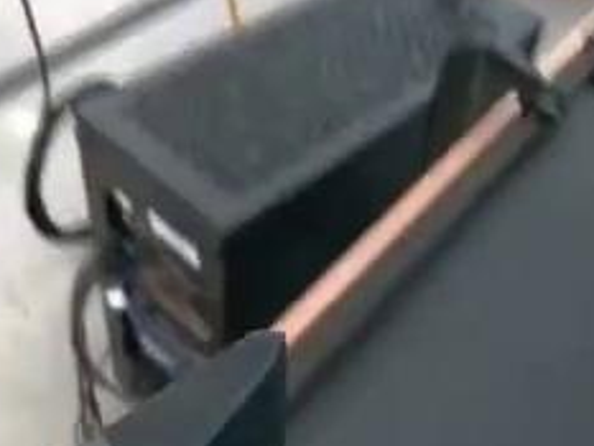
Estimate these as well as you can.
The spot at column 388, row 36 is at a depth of 109 cm.
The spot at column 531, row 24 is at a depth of 113 cm.
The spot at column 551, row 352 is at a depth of 41 cm.
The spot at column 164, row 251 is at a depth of 93 cm.
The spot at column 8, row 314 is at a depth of 141 cm.
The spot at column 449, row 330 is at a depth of 42 cm.
